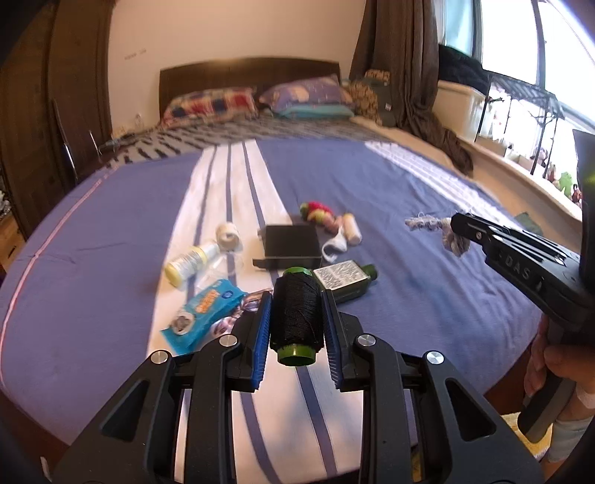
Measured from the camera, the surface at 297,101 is 132 cm away.
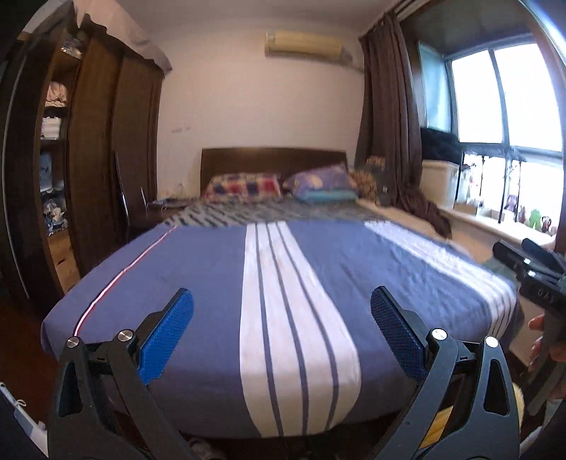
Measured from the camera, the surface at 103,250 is 122 cm away.
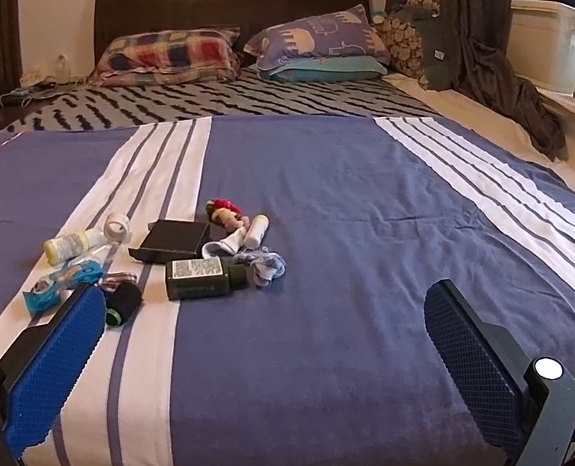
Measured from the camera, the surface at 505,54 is 129 cm away.
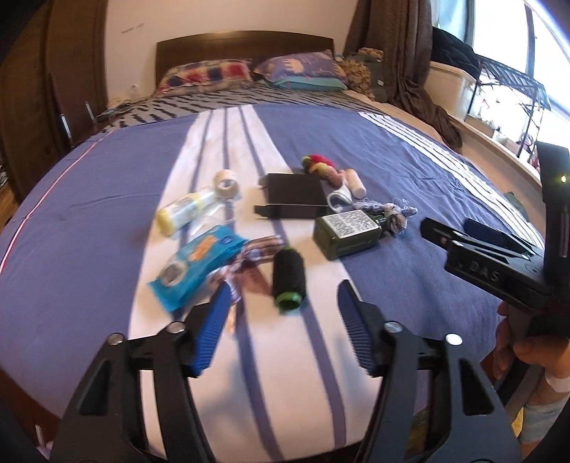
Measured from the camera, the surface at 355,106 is 99 cm away.
